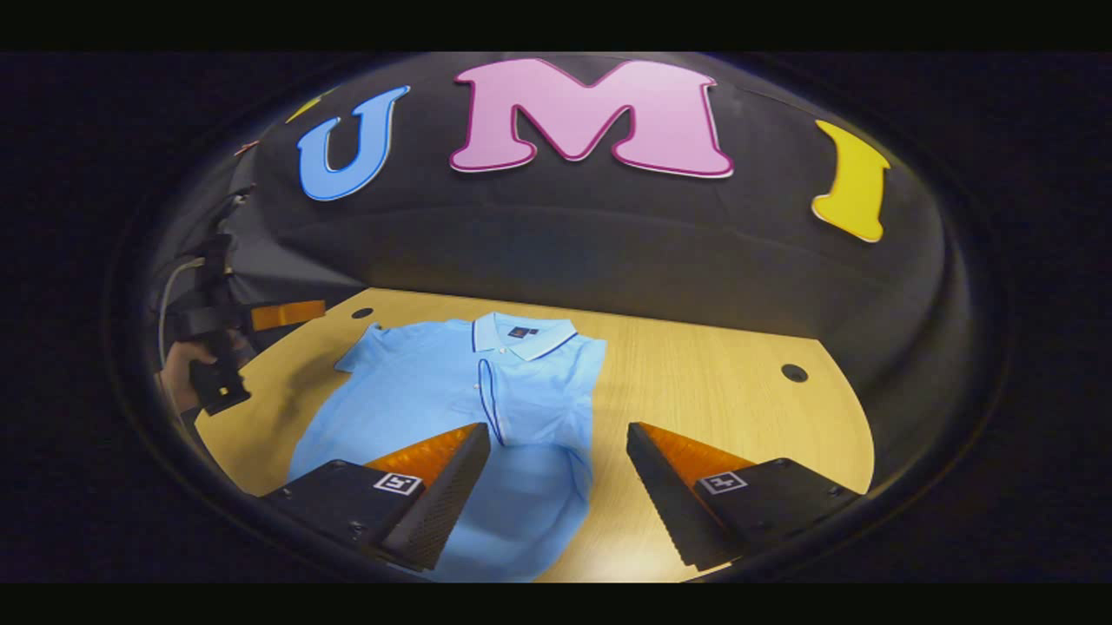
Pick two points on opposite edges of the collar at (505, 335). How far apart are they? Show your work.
True span ≈ 16.3 cm
Edge pixels: (472, 332), (566, 342)
Span in the image = √((566 - 472)² + (342 - 332)²) = 95 px
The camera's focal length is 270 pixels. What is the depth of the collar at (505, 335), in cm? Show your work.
Distance = focal length × true span / span in the image = 270 × 16.3 / 95 = 46.3 cm
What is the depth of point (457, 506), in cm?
7.9
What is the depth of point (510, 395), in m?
0.324
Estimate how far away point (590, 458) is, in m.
0.245
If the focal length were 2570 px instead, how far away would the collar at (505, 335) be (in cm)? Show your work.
Distance = focal length × true span / span in the image = 2570 × 16.3 / 95 = 441.0 cm
